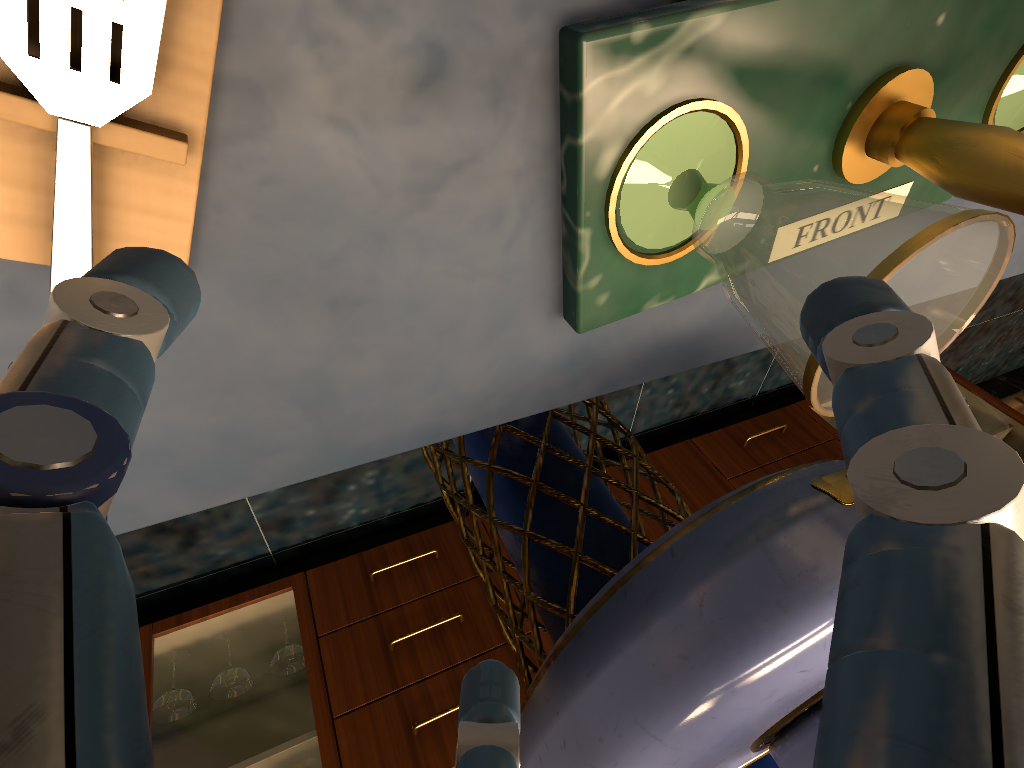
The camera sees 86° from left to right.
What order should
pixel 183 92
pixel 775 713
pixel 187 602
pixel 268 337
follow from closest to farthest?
pixel 183 92 < pixel 268 337 < pixel 775 713 < pixel 187 602

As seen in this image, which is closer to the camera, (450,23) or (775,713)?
(450,23)

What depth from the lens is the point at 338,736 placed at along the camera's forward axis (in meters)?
1.192

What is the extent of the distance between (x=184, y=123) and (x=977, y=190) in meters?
0.339

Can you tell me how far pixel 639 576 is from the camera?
34.0 centimetres

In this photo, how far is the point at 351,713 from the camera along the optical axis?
1.226m

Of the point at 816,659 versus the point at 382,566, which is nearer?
the point at 816,659

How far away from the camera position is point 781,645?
278 millimetres

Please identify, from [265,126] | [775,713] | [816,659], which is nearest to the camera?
[265,126]

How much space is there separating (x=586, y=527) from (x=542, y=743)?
0.332m

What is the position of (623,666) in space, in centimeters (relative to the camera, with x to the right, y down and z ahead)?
(6.5, 16.5, 32.0)

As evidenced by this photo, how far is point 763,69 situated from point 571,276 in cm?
12.8

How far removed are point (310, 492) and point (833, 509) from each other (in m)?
1.365

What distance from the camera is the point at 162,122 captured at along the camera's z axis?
181 millimetres

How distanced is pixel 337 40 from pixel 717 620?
318mm

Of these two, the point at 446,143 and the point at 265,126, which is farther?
the point at 446,143

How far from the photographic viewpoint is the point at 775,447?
190.5 cm

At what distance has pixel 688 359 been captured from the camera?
0.409 meters

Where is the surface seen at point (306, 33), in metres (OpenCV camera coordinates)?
(-0.071, -0.121, 0.189)

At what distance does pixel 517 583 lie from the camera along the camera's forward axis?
1.993 feet

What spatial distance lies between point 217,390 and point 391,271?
10.1 cm

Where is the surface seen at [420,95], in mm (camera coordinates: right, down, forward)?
(-36, -114, 216)

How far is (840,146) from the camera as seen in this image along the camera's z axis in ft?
0.979
